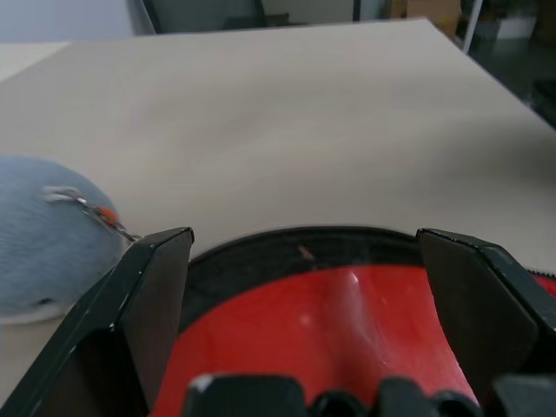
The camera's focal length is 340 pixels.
Depth-wise, the surface at x=473, y=65 or the surface at x=20, y=255: which comes first?
the surface at x=20, y=255
From the camera's point of view, which is nearer: the surface at x=15, y=248 or the surface at x=117, y=298?
the surface at x=117, y=298
Check if the surface at x=349, y=309 is closer to camera than the surface at x=149, y=387.
no
Guess how far the surface at x=144, y=304 is from the lens.
6.6 cm
How far would I have to move to get from the surface at x=349, y=309 to the surface at x=15, y=248 in a straight line?
14.3 cm
